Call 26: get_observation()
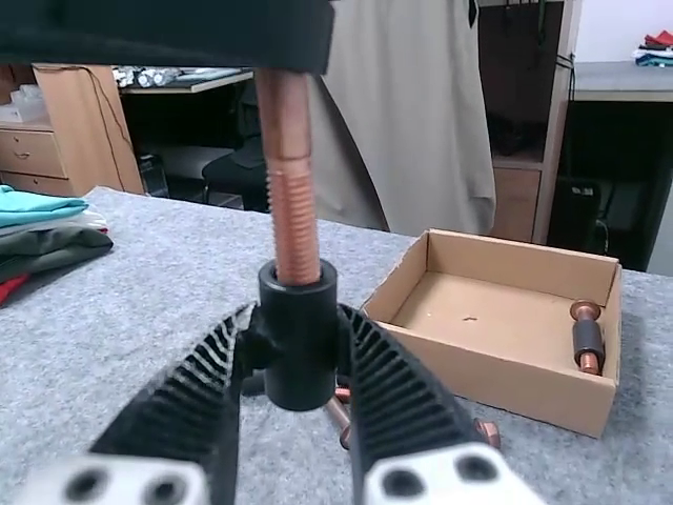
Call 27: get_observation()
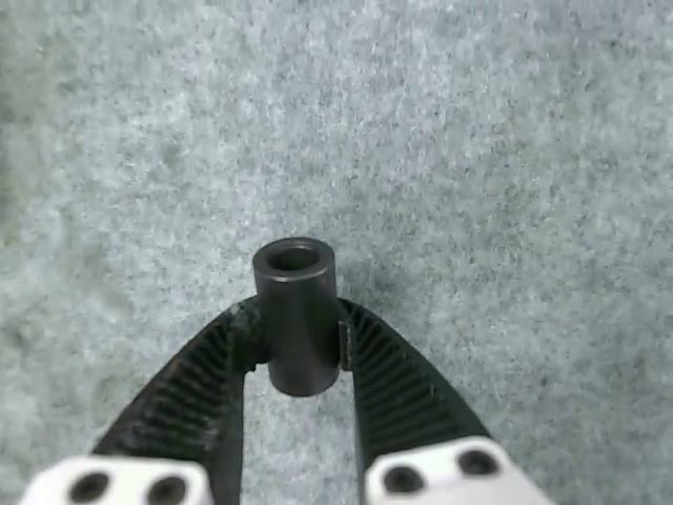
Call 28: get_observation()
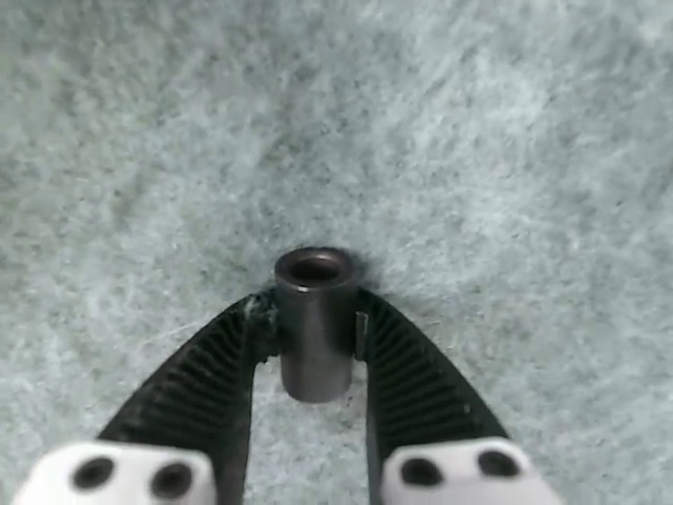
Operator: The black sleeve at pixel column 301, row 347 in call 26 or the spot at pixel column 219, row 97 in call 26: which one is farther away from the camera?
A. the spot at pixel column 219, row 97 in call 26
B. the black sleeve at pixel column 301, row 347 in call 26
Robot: A
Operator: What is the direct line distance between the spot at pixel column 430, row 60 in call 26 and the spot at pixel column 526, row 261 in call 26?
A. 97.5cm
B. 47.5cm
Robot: B
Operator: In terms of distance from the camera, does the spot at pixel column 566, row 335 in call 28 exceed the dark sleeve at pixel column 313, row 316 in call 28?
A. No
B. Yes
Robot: B
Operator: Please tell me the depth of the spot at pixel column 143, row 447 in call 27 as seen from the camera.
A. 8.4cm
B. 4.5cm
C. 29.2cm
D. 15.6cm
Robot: A
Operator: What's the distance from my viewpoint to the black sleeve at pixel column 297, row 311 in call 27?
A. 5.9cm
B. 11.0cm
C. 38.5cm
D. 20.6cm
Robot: B
